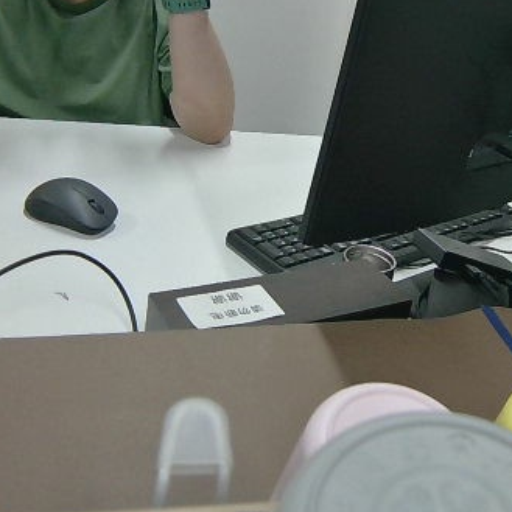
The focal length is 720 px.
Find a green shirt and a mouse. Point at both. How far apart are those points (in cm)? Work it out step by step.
Green shirt: at (53, 58), depth ≈ 111.1 cm
Mouse: at (70, 203), depth ≈ 81.2 cm
Gap across the image ≈ 25.1 cm
Depth gap = 111.1 - 81.2 = 29.9 cm
Total distance = √(gap across the image² + depth gap²) = √(25.1² + 29.9²) = 39.0 cm
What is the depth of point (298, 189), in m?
1.025
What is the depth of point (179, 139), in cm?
111.4
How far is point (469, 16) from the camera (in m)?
0.592
